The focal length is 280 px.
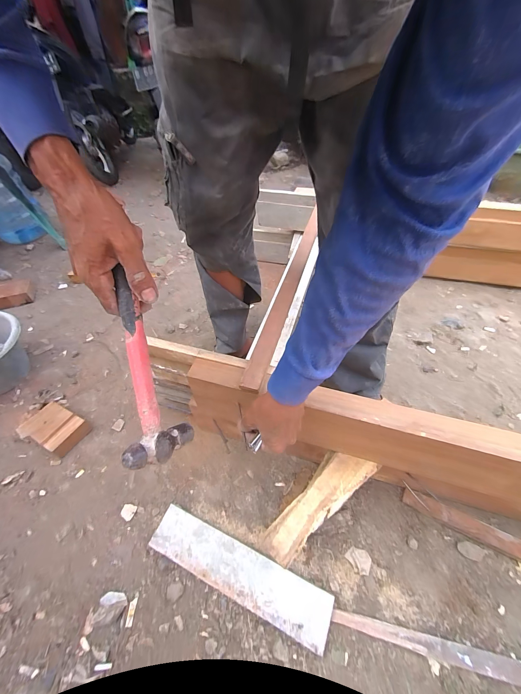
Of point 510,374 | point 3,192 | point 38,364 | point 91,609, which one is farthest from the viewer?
point 3,192

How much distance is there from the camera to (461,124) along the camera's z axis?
154 millimetres

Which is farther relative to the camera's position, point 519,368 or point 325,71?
point 519,368

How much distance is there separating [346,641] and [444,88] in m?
0.695

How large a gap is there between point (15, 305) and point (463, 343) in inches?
62.81

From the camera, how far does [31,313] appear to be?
1055 mm

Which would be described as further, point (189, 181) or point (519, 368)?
point (519, 368)

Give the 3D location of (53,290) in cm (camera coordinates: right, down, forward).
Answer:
(-85.8, -23.5, 116.1)

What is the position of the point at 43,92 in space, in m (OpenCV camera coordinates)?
(-0.201, -0.236, 0.260)

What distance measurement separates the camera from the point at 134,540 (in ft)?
1.870

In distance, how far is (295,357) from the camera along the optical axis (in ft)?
1.078

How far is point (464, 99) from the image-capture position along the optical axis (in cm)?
14.7

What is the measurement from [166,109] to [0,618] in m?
0.907

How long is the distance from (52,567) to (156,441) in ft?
1.582

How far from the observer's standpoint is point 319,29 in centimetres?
36.4

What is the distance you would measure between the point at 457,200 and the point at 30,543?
2.842 ft

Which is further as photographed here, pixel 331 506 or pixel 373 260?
pixel 331 506

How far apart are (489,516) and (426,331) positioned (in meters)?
0.524

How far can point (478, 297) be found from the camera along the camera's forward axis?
3.288ft

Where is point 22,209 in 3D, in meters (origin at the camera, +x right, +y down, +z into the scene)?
(-1.078, -0.624, 1.267)

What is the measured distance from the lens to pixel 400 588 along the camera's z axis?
1.655 ft

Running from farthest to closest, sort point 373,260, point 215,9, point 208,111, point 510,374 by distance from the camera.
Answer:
1. point 510,374
2. point 208,111
3. point 215,9
4. point 373,260

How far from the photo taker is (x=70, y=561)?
54.7 cm
